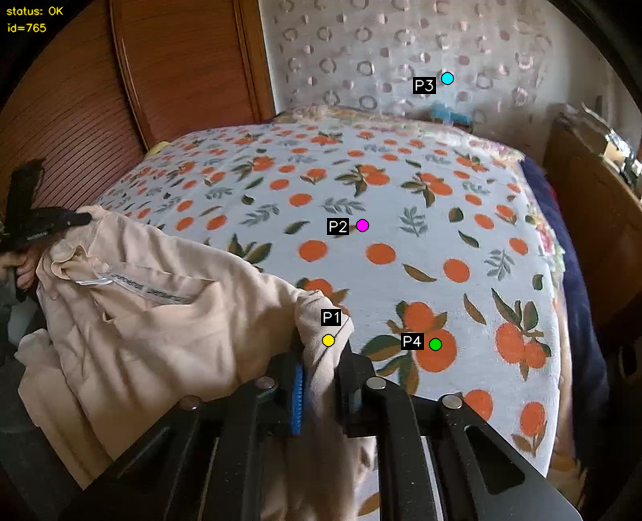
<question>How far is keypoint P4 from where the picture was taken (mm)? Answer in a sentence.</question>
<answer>Keypoint P4 sits about 158 millimeters away.</answer>
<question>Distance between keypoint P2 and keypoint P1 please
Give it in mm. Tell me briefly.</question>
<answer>Around 167 millimeters.</answer>
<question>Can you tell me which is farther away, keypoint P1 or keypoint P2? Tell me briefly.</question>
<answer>Keypoint P2, I'd say.</answer>
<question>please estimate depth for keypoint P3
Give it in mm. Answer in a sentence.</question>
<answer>The camera is 1183 millimeters from keypoint P3.</answer>
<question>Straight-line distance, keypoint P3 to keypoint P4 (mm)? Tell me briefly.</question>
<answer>Somewhere around 1930 millimeters.</answer>
